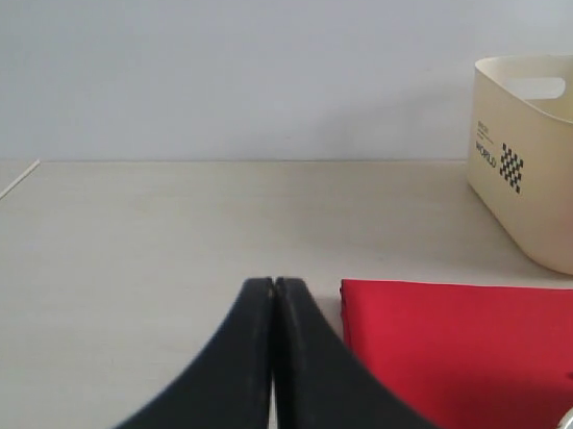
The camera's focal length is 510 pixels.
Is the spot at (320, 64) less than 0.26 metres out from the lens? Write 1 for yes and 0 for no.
0
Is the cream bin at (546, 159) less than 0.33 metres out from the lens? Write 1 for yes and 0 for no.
0
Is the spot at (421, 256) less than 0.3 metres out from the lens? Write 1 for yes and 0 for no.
0
